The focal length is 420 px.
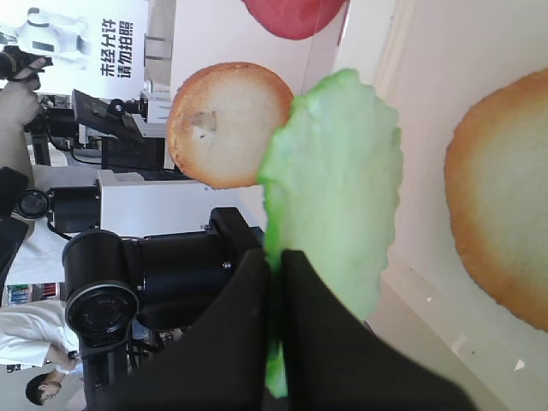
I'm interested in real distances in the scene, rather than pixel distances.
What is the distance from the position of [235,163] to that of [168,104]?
3.111 ft

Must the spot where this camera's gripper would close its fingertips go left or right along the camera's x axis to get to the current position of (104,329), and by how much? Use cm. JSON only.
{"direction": "left", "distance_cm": 15.8}

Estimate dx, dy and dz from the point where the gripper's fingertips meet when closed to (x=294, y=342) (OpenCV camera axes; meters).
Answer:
(0.004, 0.005, -0.039)

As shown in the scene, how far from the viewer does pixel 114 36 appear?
2595 mm

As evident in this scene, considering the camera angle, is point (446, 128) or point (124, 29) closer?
point (446, 128)

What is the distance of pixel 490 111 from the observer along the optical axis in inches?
6.48

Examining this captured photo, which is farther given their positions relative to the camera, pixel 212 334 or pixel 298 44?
pixel 298 44

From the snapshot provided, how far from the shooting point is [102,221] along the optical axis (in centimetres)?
90.8

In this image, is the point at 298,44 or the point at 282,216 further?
the point at 298,44

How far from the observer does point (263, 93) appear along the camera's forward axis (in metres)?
0.29

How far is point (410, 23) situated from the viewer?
0.725 feet

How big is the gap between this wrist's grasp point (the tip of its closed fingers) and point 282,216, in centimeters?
1.9

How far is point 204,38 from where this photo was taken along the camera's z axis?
0.52 meters

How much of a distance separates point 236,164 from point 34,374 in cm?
374.5

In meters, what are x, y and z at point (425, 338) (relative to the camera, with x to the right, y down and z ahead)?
(0.075, 0.075, 0.214)

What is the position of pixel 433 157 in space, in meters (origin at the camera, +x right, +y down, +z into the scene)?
(0.079, -0.018, 0.211)

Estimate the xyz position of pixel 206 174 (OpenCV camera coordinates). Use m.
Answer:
(-0.050, -0.013, 0.302)

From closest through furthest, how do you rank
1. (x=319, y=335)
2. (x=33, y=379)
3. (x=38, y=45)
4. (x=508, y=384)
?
(x=319, y=335) → (x=508, y=384) → (x=38, y=45) → (x=33, y=379)

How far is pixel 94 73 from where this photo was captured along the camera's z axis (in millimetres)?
2653

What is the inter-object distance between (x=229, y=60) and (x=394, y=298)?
0.32 meters

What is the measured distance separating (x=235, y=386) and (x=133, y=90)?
296.7 centimetres

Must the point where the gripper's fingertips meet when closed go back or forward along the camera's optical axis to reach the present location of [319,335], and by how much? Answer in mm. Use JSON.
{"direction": "back", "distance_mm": 48}

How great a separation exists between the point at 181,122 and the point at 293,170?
6.48 inches

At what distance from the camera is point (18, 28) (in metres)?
2.36

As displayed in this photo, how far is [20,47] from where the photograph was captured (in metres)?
2.42

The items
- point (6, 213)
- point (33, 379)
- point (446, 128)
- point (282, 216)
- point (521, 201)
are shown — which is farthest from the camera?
point (33, 379)

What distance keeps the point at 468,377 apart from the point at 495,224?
0.08 metres
